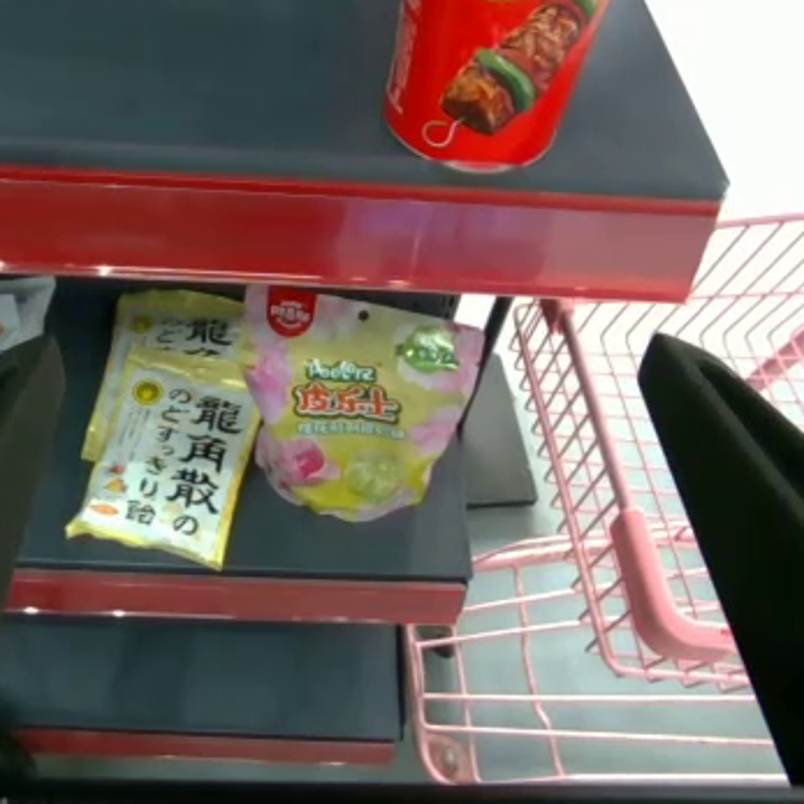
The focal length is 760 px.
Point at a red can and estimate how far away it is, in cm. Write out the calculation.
Pixel: (494, 35)
Opposite edges: (397, 44), (575, 76)
Apparent size = √((575 − 397)² + (76 − 44)²) = 181 px
Physical size ≈ 6.0 cm
Distance from the camera = focal length × physical size / apparent size = 760 × 6.0 / 181 = 25.2 cm
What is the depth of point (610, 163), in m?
0.278
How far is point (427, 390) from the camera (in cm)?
53.8
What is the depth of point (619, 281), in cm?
29.2
